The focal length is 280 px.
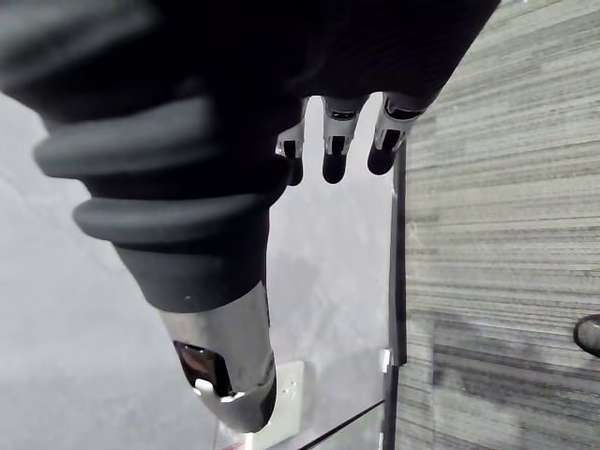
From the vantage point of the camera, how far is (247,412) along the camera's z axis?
78 millimetres

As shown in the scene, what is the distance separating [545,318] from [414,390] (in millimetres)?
258

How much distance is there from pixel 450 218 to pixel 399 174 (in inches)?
6.00

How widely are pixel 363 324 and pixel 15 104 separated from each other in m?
0.49

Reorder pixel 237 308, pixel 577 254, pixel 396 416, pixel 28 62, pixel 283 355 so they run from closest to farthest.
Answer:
1. pixel 28 62
2. pixel 237 308
3. pixel 283 355
4. pixel 577 254
5. pixel 396 416

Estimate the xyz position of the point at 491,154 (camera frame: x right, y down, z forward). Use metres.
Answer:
(0.392, -0.160, 0.558)

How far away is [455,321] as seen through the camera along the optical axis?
1.754 feet

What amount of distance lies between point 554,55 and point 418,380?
2.212 feet

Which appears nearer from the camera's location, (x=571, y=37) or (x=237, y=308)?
(x=237, y=308)

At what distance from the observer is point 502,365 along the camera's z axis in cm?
48.0

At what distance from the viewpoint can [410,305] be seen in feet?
1.93

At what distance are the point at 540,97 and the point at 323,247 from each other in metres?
0.52

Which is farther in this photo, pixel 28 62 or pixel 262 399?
pixel 262 399

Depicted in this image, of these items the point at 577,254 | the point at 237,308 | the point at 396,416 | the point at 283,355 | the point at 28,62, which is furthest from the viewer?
the point at 396,416

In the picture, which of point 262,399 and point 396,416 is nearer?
point 262,399

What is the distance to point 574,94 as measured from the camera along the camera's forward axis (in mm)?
497

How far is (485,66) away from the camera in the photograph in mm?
600

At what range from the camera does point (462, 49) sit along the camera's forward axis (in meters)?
0.06

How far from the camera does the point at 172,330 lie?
0.209 feet

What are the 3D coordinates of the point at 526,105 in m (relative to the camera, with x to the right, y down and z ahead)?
(0.448, -0.250, 0.540)

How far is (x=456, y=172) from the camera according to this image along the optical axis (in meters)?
0.59

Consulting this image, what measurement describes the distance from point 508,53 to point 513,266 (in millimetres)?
440

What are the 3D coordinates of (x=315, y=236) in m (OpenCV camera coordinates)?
(0.031, 0.002, 0.390)
